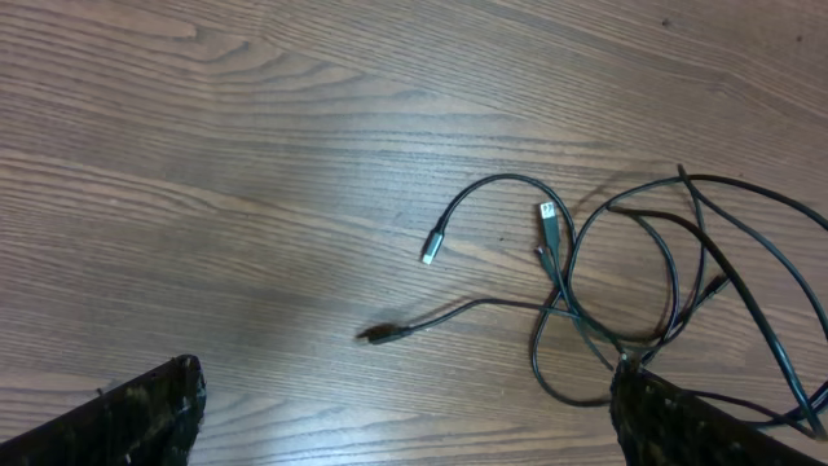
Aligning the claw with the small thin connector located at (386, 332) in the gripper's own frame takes 2.6 centimetres to the left and 16.9 centimetres down.
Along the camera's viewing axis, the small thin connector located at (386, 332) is 37.2 centimetres out.
